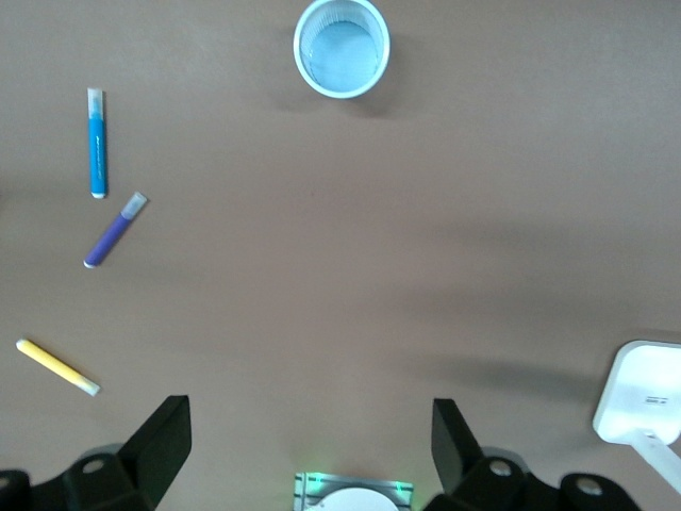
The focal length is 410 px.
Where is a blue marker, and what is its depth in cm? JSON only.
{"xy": [96, 96], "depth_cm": 49.7}
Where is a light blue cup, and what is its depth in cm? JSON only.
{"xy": [342, 37], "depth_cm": 46.4}
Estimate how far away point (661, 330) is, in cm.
57.1
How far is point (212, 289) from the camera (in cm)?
57.7
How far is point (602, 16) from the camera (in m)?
0.453
